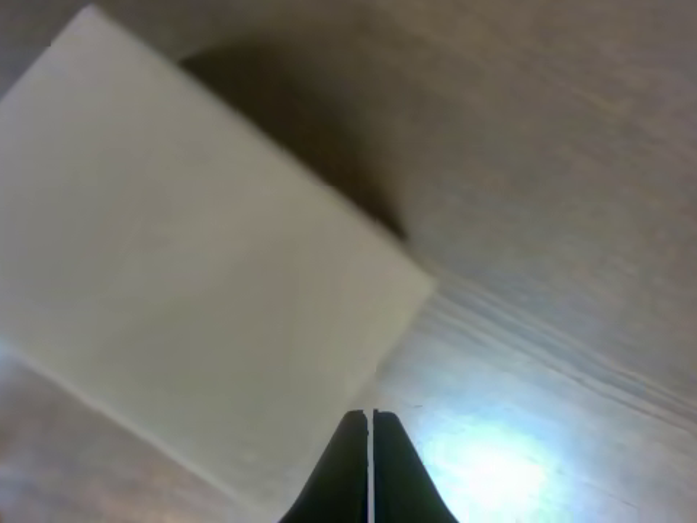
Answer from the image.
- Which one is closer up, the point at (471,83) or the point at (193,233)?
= point at (193,233)
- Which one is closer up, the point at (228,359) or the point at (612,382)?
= point at (228,359)
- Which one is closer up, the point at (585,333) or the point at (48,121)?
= point at (48,121)
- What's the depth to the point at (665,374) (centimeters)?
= 34
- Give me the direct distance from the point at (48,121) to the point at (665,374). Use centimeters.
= 42
